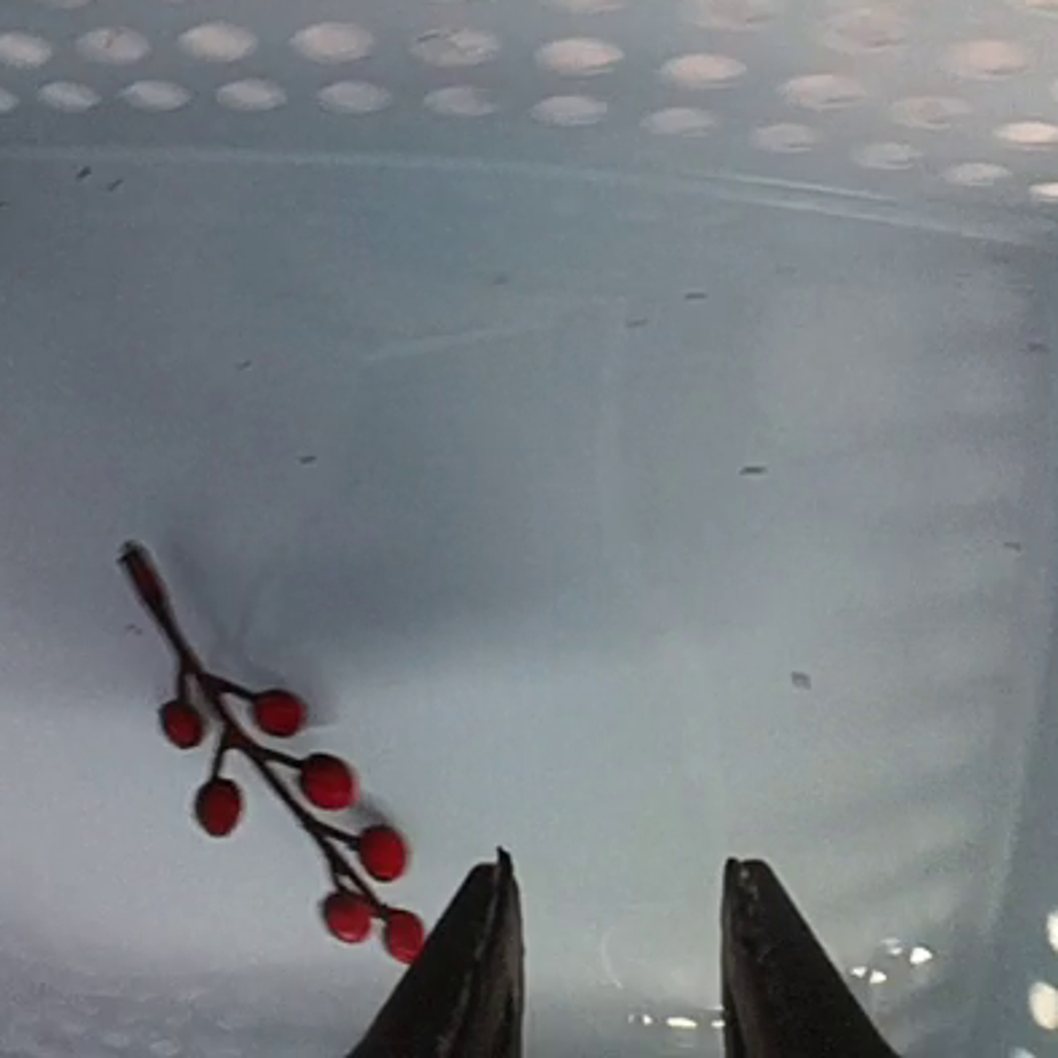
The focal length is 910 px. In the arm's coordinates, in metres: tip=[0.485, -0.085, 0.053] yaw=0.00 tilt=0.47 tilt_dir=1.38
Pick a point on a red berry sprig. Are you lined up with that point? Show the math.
Red berry sprig: at (275, 763)
Spot straight below the gripper: (596, 776)
Offset right in the image ≈ -0.051 m
Offset up in the image ≈ 0.002 m
Image right, in the arm's axes = (cos(yaw), sin(yaw)) = (cos(0.00), sin(0.00)) = (1.000, 0.000)
Image up, in the arm's axes = (-sin(yaw), cos(yaw)) = (0.000, 1.000)
Move = offset right × image right + offset up × image up = -0.051 × (1.000, 0.000) + 0.002 × (0.000, 1.000) = (-0.051, 0.002) m
Target = tip + move = (0.485, -0.085) + (-0.051, 0.002) = (0.434, -0.083) m
Distance to move = √((-0.051)² + 0.002²) = 0.051 m
Lined up (within 0.02 m)? 0.051 ≥ 0.02, so no
